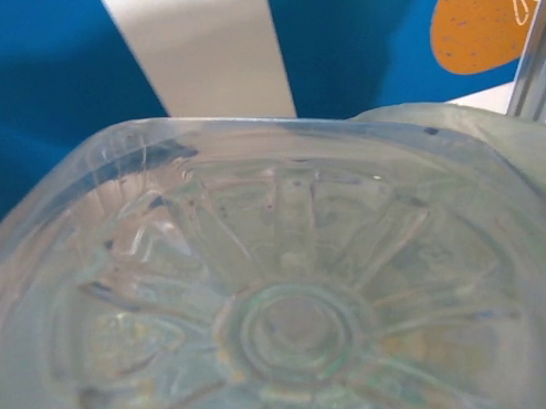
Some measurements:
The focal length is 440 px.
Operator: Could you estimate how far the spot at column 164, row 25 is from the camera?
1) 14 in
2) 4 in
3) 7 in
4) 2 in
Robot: 1
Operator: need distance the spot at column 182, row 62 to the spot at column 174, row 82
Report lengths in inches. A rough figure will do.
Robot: 1 in
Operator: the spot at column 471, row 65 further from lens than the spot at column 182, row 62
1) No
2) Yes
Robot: 2
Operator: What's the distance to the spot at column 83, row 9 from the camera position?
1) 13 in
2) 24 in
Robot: 1
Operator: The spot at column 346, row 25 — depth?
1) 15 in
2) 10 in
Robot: 1
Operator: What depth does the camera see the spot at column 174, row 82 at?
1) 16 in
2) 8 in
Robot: 1
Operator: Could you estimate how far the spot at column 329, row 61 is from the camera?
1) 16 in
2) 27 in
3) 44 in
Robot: 1
